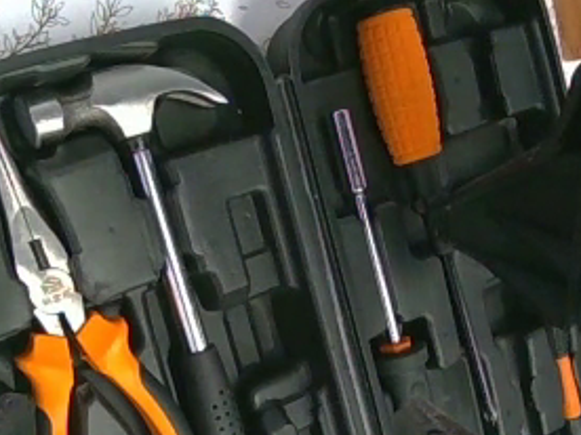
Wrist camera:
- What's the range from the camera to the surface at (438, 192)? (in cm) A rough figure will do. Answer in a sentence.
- From where the picture was taken, the surface at (438, 192) is about 36 cm away.
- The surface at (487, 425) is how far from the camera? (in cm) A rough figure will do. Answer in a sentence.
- Seen from the camera, the surface at (487, 425) lies at a depth of 38 cm.
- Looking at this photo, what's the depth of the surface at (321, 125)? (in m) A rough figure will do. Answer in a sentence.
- Measured from the camera, the surface at (321, 125) is 0.33 m away.
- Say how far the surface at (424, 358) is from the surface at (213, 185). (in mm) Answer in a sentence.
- Taking depth into account, the surface at (424, 358) and the surface at (213, 185) are 122 mm apart.
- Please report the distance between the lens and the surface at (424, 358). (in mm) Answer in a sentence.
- The depth of the surface at (424, 358) is 349 mm.
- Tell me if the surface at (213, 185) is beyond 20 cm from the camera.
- yep
